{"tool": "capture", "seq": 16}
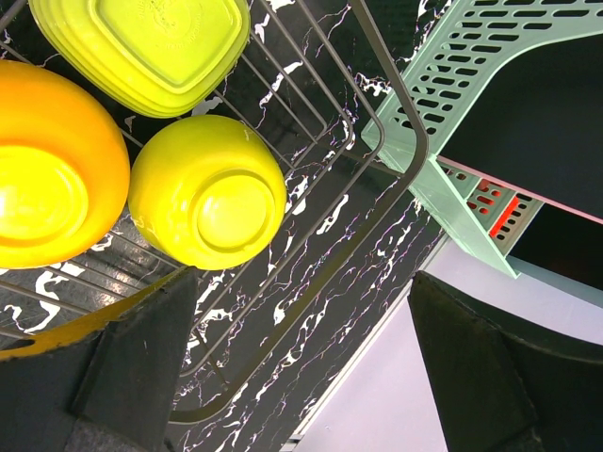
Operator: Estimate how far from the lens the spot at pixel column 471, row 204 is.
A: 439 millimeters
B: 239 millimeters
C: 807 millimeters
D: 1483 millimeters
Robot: A
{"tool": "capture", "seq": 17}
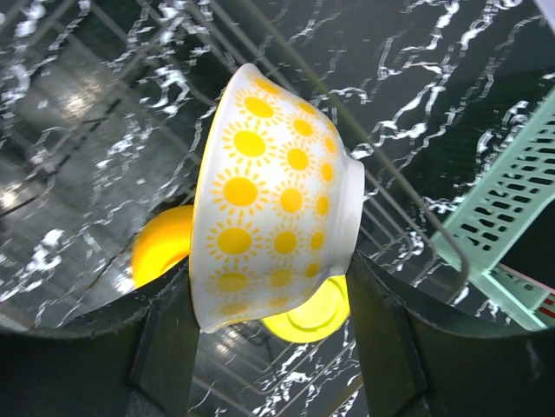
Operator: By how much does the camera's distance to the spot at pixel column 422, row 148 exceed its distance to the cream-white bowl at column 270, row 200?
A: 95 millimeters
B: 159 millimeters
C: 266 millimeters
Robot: C
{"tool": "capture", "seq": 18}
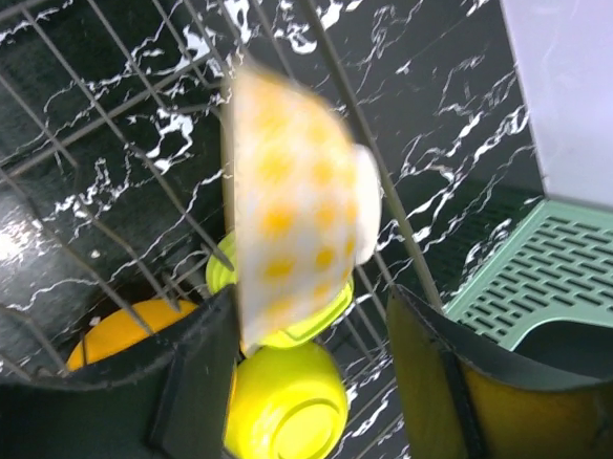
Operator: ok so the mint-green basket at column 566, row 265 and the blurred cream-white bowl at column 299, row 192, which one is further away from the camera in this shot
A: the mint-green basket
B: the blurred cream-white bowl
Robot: A
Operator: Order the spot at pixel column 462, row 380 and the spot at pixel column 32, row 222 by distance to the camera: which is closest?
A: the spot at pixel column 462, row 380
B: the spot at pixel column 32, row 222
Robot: A
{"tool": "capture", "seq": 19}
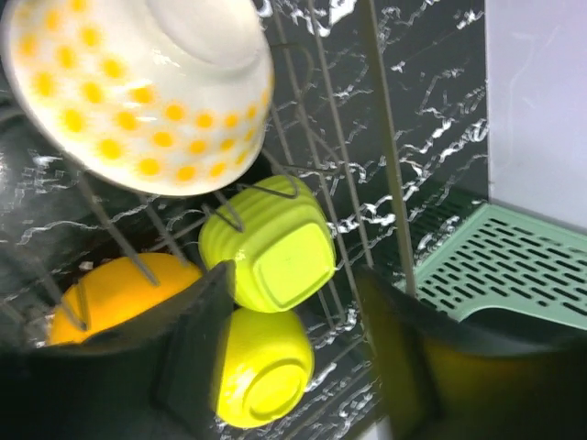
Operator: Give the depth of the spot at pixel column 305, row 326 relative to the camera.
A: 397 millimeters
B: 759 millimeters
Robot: A
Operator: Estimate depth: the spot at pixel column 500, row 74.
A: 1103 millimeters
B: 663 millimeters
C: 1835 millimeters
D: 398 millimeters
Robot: D
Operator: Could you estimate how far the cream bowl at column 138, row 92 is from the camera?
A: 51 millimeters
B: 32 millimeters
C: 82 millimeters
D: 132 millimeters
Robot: D
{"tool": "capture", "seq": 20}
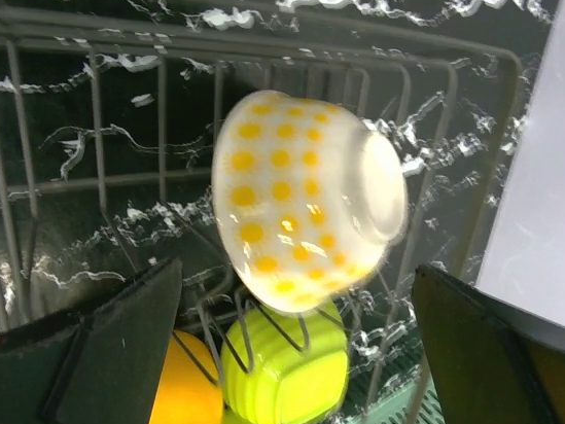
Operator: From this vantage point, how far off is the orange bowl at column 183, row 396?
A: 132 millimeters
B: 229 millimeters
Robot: B
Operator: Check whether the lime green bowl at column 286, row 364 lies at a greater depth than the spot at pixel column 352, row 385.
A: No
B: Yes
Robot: A
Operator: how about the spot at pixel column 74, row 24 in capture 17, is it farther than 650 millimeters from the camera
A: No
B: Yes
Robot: A
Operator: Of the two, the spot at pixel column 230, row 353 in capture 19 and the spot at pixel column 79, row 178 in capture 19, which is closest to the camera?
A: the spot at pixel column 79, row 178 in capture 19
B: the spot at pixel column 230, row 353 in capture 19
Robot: A
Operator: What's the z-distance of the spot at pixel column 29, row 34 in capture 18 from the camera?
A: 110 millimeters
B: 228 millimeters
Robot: B
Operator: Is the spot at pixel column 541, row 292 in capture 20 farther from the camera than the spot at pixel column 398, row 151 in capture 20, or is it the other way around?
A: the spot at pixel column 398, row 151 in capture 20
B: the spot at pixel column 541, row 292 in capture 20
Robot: B
